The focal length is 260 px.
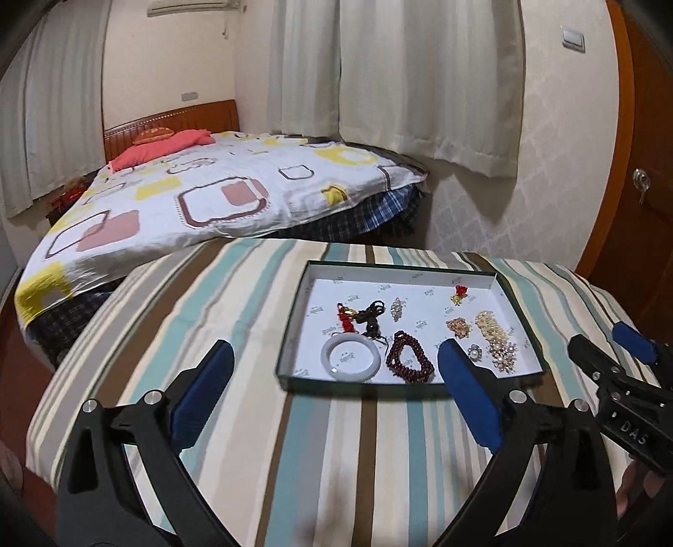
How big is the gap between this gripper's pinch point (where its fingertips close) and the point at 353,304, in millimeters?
252

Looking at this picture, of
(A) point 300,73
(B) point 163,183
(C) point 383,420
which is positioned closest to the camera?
(C) point 383,420

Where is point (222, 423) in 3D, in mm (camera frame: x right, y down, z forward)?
(-121, 160, 220)

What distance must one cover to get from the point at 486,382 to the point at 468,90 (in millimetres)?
926

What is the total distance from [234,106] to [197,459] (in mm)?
2839

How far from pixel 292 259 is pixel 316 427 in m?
0.313

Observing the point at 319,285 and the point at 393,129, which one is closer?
the point at 319,285

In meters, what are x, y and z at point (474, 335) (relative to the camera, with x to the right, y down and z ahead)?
(0.197, 0.091, 0.328)

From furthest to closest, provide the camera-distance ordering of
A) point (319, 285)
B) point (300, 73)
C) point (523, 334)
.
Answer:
1. point (300, 73)
2. point (319, 285)
3. point (523, 334)

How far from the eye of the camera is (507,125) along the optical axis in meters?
0.607

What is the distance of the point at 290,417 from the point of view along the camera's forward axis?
0.236 meters

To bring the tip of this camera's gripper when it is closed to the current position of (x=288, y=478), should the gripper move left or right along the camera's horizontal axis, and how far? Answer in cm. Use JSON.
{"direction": "left", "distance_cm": 4.4}

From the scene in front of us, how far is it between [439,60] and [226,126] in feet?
7.243

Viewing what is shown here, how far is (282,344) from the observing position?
0.908 ft

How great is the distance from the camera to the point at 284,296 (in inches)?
15.40

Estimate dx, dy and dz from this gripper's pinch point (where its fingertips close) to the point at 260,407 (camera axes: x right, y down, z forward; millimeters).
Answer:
(-81, 111, 112)

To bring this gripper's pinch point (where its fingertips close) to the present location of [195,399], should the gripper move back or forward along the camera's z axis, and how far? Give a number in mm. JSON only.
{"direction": "back", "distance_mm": 57}

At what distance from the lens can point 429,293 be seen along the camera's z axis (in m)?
0.403

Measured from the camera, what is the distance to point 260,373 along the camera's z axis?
0.279m

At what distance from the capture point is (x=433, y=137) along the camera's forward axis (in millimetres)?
855

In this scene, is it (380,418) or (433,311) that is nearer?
(380,418)

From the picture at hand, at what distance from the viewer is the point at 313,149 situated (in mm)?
1109

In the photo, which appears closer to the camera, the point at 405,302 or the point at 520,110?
the point at 405,302

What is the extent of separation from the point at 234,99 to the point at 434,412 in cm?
290.7

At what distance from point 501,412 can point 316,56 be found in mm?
1459

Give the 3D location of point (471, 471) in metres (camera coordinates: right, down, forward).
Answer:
(0.135, 0.201, 0.176)

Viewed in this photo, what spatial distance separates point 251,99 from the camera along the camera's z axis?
1.930m
